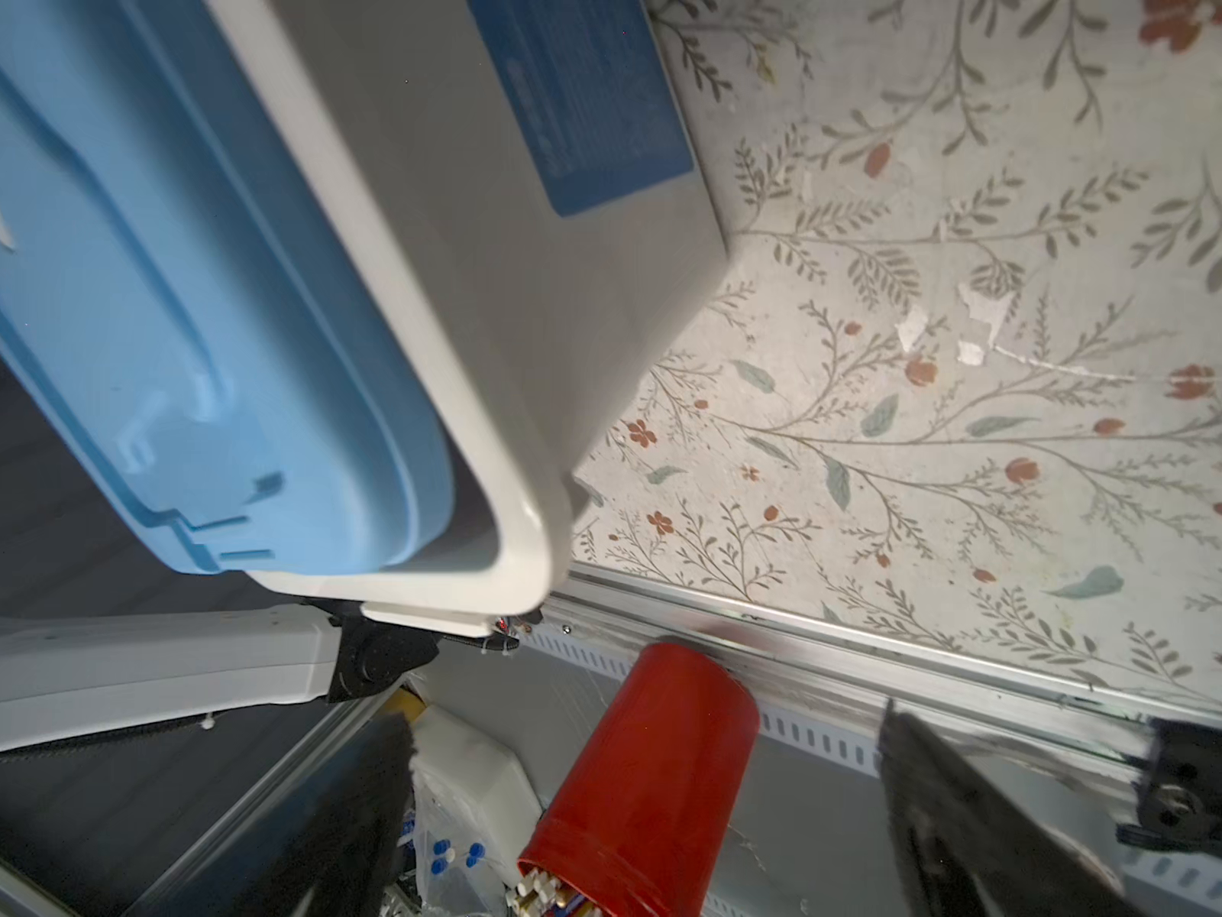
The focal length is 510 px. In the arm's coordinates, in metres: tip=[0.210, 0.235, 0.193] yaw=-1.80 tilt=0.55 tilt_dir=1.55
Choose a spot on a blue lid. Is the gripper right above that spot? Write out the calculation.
Blue lid: pixel (176, 310)
Spot straight below the gripper: (853, 360)
Error right in the image: about -0.094 m
Error up in the image: about 0.061 m
Image right, in the arm's axes = (cos(yaw), sin(yaw)) = (cos(-1.80), sin(-1.80)) = (-0.227, -0.974)
Image up, in the arm's axes = (-sin(yaw), cos(yaw)) = (0.974, -0.227)
Move = error right * image right + error up * image up = -0.094 * (-0.227, -0.974) + 0.061 * (0.974, -0.227) = (0.081, 0.078) m
New position = tip + move = (0.210, 0.235) + (0.081, 0.078) = (0.291, 0.313) m
Length of the move = sqrt(0.081^2 + 0.078^2) = 0.112 m
Lined up (within 0.02 m)? 0.112 >= 0.02, so no
